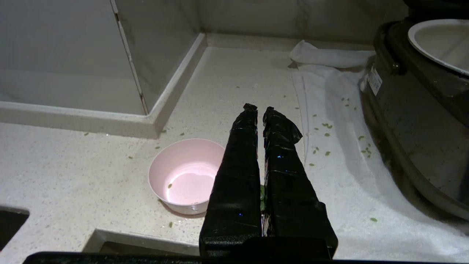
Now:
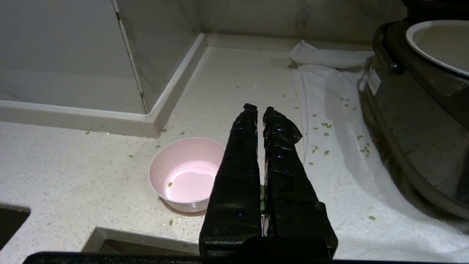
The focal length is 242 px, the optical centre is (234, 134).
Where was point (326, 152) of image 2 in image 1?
[327, 153]
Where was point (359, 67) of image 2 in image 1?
[360, 67]
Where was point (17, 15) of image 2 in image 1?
[14, 16]
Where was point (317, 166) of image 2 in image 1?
[318, 167]
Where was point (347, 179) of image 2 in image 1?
[348, 180]
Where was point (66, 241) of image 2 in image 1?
[65, 244]
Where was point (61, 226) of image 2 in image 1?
[59, 229]
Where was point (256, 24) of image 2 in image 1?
[256, 23]
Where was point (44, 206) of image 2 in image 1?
[43, 208]
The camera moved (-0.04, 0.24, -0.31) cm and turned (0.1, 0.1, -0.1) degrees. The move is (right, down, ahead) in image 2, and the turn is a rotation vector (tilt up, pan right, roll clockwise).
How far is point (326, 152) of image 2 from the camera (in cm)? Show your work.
In image 1: (327, 153)
Lens distortion: small
Without the rotation = (327, 153) rotated by (-0.1, -0.1, 0.1) degrees = (326, 154)
Disparity in y = 154 - 152 = 2 px, too small to triangulate
Depth ≈ 41.5 cm
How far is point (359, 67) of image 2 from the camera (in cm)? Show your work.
In image 1: (360, 67)
Lens distortion: small
Without the rotation = (360, 67) rotated by (-0.1, -0.1, 0.1) degrees = (360, 68)
Disparity in x = 360 - 359 = 1 px, too small to triangulate
Depth ≈ 61.7 cm
